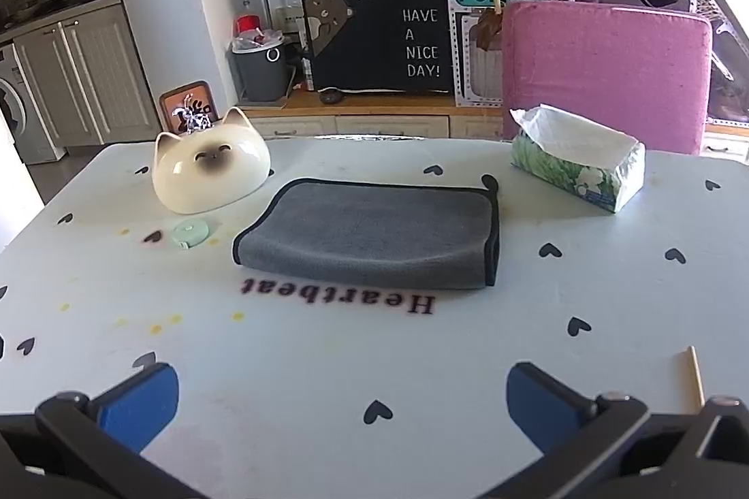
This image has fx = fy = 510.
What is the longest dimension of the white cat-shaped ceramic bowl, in inches? Round it. Number only.
7

Which is closer to where the photo was taken from, the white cat-shaped ceramic bowl or the tissue box?
tissue box

Do you know how wide the white cat-shaped ceramic bowl is, in inches? Round it. Number only.
4

For the log: distance between the white cat-shaped ceramic bowl at pixel [205, 170] and the tissue box at pixel [598, 164], in inches? Round it. Number only.
20

